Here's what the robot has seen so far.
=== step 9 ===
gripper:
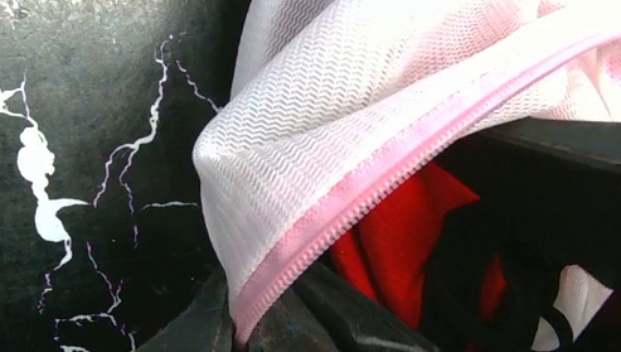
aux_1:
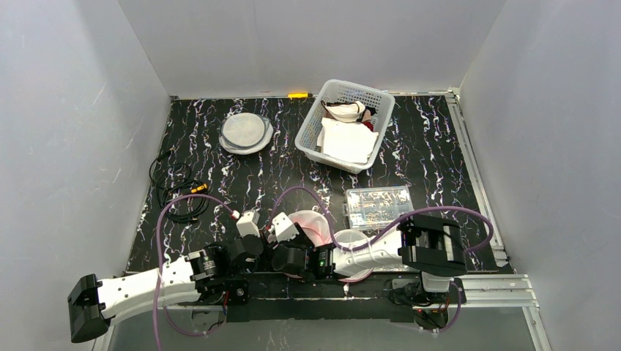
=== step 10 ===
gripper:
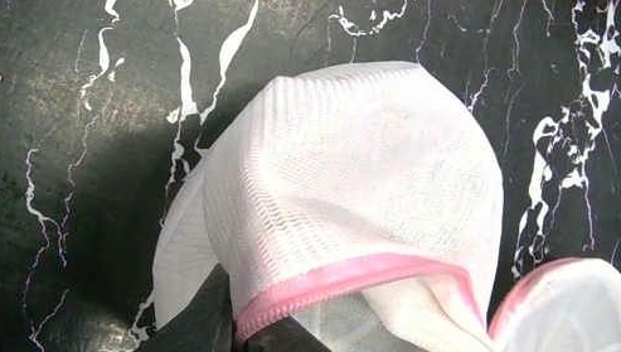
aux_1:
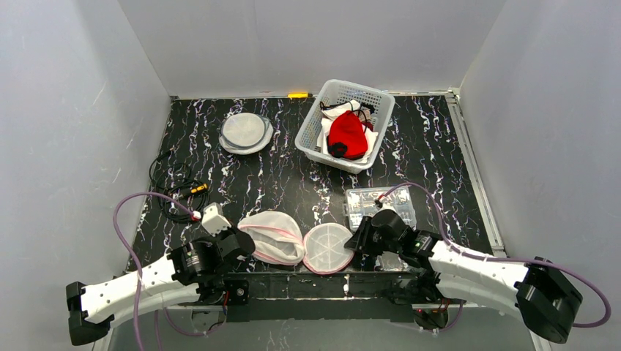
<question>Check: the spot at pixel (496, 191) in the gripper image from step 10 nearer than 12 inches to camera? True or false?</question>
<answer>true</answer>
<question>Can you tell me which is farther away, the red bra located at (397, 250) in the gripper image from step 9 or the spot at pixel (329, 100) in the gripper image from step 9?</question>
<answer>the red bra located at (397, 250) in the gripper image from step 9</answer>
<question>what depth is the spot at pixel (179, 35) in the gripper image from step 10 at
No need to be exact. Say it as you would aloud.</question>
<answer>eight inches</answer>
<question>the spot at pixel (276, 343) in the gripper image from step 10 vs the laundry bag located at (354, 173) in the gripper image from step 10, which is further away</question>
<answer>the laundry bag located at (354, 173) in the gripper image from step 10</answer>
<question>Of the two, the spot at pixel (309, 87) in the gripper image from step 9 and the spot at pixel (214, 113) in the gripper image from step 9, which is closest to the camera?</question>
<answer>the spot at pixel (309, 87) in the gripper image from step 9</answer>
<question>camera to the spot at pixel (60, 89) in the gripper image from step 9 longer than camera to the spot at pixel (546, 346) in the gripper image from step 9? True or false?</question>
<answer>false</answer>
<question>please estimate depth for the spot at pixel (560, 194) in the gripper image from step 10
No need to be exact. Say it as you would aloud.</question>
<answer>thirteen inches</answer>
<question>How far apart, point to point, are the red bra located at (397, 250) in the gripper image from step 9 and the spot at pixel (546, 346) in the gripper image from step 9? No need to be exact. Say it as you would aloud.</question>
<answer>two inches</answer>
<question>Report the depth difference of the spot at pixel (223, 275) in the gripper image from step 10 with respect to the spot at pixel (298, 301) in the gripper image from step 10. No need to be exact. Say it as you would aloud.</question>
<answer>one inch</answer>
